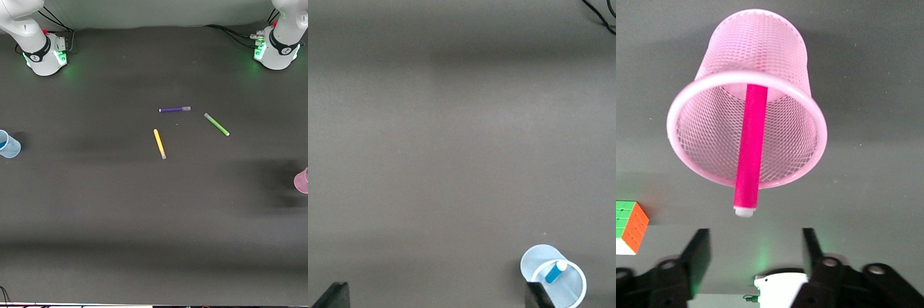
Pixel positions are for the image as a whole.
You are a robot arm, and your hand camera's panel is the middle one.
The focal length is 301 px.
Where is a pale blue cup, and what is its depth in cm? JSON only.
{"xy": [572, 292], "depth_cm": 49.0}
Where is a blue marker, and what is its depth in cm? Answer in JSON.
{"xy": [554, 272], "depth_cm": 48.2}
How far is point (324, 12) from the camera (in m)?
0.52
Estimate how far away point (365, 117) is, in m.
0.54
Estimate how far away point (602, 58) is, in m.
0.52
